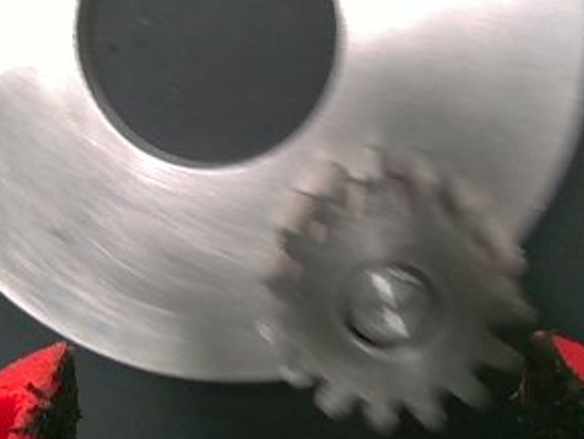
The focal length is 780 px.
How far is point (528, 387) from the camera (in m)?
0.097
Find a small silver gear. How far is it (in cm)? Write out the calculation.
Position in the image: (395, 278)
Edges: (369, 421), (432, 169)
Apparent size = √((432 − 369)² + (421 − 169)²) = 260 px
True size ≈ 4.1 cm
Distance = focal length × true size ÷ apparent size = 780 × 4.1 ÷ 260 = 12.3 cm
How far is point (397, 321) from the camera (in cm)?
11.6
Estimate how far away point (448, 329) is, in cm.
11.5
